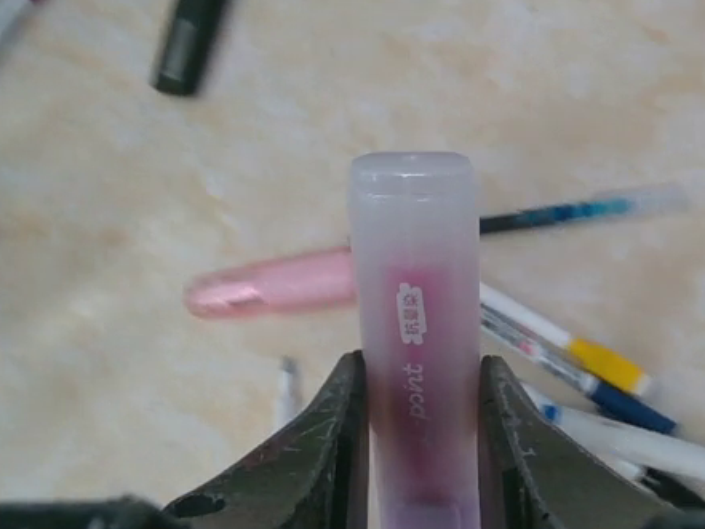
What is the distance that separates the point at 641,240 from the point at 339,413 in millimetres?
265

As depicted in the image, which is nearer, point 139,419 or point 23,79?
point 139,419

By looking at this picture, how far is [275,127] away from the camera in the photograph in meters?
0.376

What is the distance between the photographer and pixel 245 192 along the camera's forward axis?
36.8cm

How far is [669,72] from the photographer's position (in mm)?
347

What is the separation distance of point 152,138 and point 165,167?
0.019 meters

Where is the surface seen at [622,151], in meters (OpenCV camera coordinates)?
(0.138, -0.058, 0.340)

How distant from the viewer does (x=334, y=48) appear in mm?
382

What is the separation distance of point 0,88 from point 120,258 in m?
0.126

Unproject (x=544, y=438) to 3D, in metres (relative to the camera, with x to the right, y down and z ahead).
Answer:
(0.027, 0.025, 0.094)

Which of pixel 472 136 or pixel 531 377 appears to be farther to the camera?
pixel 472 136

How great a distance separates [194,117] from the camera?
1.263 ft

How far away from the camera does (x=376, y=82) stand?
373 mm

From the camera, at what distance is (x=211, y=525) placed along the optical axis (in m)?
0.067

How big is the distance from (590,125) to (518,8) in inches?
3.10

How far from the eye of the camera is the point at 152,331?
35.7 cm

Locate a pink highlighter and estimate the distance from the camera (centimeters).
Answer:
(411, 322), 12.7 centimeters

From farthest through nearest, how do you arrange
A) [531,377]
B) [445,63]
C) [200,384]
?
[445,63]
[200,384]
[531,377]
